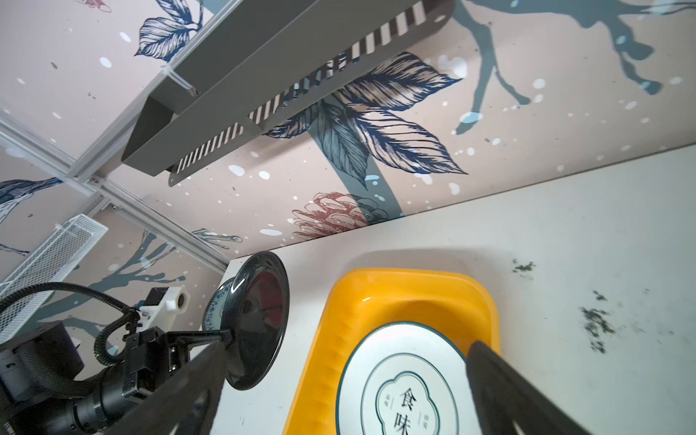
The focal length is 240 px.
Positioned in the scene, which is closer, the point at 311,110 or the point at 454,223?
the point at 311,110

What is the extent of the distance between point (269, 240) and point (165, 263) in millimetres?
305

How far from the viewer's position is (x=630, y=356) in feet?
0.838

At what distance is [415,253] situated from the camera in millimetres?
459

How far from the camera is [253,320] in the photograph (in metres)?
0.327

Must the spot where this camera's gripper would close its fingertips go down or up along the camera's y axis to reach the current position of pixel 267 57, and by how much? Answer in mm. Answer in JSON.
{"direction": "up", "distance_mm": 165}

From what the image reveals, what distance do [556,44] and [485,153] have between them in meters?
0.154

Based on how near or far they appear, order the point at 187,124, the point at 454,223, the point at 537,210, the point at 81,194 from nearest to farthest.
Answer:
1. the point at 187,124
2. the point at 537,210
3. the point at 454,223
4. the point at 81,194

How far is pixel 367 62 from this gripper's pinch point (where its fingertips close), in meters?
0.196

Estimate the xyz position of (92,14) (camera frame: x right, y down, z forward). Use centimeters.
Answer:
(-36.4, -26.8, 34.9)

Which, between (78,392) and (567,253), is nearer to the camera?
(78,392)

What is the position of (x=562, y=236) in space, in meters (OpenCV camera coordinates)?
(0.312, 0.030, 0.350)

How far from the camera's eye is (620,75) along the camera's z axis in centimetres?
30.7

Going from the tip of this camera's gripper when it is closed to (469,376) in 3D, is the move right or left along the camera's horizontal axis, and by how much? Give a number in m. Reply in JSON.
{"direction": "right", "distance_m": 0.047}

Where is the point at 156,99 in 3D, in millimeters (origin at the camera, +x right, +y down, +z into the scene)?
(-285, -161, 365)

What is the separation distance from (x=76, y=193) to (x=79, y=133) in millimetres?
151

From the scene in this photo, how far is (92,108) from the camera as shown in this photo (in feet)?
1.516

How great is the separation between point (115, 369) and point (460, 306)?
17.27 inches

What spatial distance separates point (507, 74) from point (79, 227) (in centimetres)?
82.1

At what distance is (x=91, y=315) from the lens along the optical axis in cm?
55.7

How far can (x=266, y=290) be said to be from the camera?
1.088 feet

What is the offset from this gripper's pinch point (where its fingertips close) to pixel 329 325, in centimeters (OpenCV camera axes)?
(-2.8, 11.7, 30.2)

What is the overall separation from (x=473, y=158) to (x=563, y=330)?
261mm

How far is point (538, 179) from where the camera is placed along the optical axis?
0.427 m

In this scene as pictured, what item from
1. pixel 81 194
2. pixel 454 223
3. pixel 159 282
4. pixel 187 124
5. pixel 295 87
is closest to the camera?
pixel 295 87

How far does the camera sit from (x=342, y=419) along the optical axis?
31.0 centimetres

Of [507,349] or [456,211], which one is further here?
[456,211]
